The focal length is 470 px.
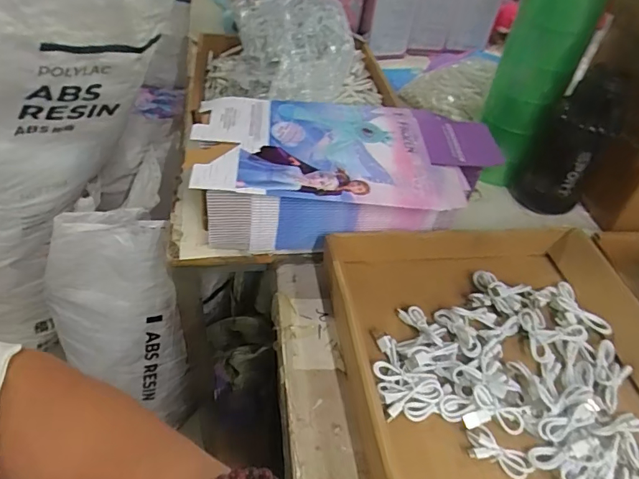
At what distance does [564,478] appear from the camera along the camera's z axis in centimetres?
46.7

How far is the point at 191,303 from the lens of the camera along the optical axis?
699 mm

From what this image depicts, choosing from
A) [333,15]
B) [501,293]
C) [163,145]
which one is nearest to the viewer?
[501,293]

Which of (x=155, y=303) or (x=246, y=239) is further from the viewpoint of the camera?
(x=155, y=303)

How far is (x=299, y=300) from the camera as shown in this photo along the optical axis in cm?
59.5

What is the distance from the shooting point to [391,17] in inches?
44.62

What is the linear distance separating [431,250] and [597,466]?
11.88 inches

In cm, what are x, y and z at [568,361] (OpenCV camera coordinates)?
(29.4, 14.3, 56.6)

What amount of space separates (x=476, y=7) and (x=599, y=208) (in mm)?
642

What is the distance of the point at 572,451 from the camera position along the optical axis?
0.480 m

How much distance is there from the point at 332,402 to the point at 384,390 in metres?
0.057

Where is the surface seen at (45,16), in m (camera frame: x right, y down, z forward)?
(-0.386, -0.314, 0.644)

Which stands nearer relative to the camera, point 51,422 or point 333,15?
point 51,422

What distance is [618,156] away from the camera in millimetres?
736

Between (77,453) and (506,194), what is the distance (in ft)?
2.381

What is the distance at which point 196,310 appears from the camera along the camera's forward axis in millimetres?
716

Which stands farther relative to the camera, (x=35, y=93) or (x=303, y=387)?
(x=35, y=93)

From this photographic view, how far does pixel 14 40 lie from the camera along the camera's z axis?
2.152 ft

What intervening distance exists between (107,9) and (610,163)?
2.700ft

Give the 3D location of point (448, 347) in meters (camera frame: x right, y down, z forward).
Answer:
(0.147, 0.123, 0.544)

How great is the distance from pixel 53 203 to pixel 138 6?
45.0 cm

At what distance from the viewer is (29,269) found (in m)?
1.034

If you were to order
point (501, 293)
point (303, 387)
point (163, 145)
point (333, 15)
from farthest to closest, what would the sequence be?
point (163, 145) > point (333, 15) > point (501, 293) > point (303, 387)
